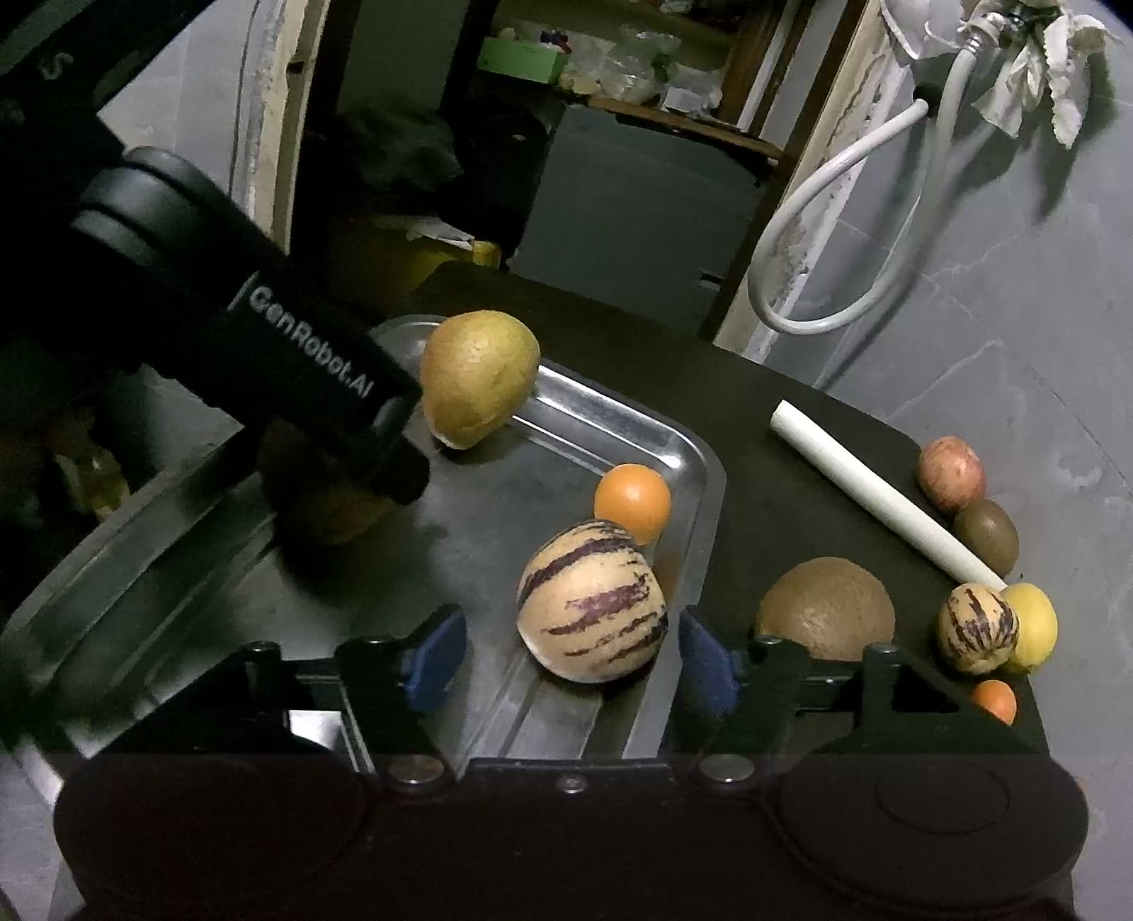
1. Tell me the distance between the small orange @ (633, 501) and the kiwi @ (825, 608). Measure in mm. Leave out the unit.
88
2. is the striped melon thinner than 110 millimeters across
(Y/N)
Y.
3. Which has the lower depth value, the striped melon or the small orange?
striped melon
